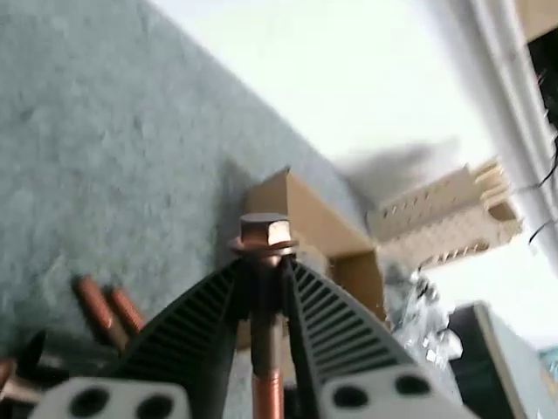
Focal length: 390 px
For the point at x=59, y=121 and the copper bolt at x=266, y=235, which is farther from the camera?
the point at x=59, y=121
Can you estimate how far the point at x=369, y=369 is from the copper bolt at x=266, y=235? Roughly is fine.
5 centimeters
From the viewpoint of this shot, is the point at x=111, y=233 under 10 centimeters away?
no
